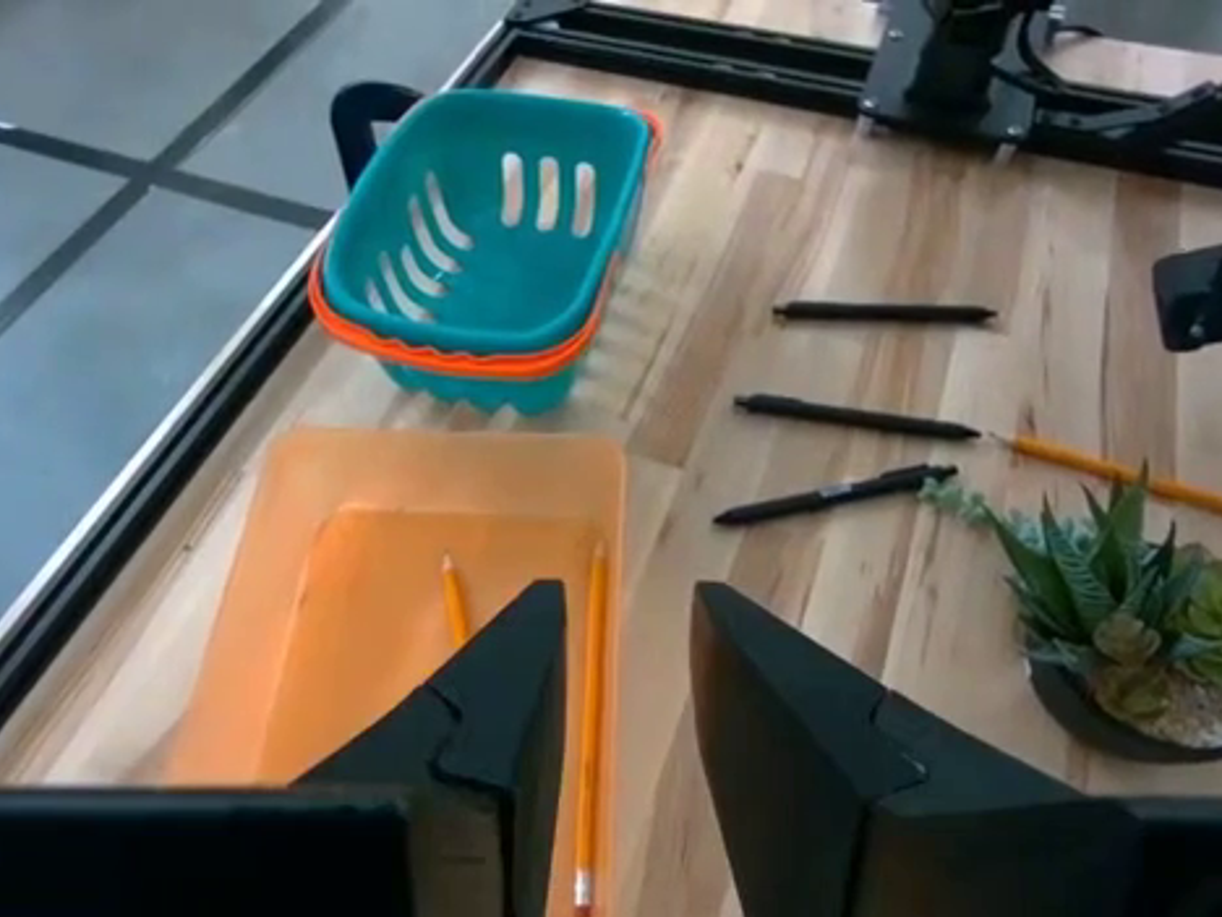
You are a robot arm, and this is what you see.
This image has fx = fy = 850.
Q1. Dragging the pen at (899, 482) to the left in the image: away from the centre or toward the centre?
A1. toward the centre

Q2. For someone looking through this camera's viewfinder, is the orange tray at (377, 497) on their right or left?
A2. left

